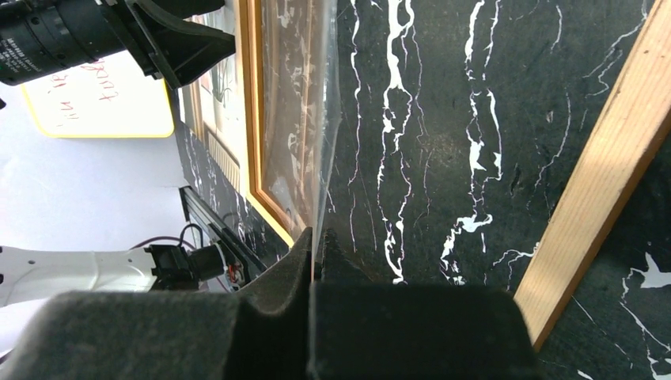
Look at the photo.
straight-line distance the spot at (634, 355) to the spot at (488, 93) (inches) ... 5.0
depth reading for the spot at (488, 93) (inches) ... 6.5
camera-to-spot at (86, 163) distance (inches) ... 29.3
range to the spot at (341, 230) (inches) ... 12.0
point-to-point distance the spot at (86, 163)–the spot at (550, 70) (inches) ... 34.5
